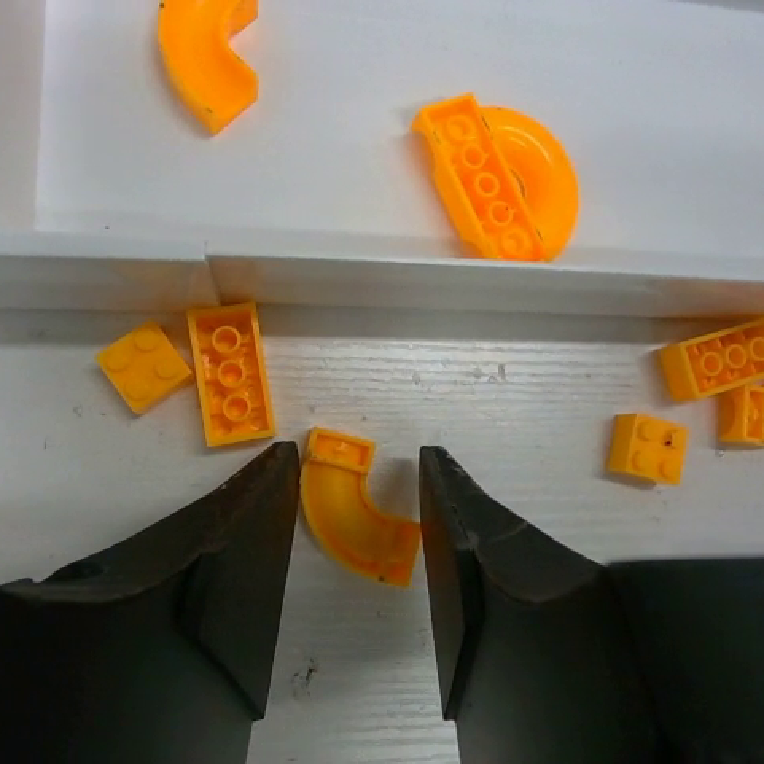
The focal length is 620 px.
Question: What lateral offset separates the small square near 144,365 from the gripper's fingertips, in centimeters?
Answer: 5.1 left

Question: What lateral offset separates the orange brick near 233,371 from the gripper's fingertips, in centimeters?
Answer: 3.2 left

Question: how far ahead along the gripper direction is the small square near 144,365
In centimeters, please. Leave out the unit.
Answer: 1.3

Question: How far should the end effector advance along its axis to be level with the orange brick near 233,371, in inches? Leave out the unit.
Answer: 0.6

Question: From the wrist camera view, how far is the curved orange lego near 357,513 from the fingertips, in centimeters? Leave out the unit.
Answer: 1.5

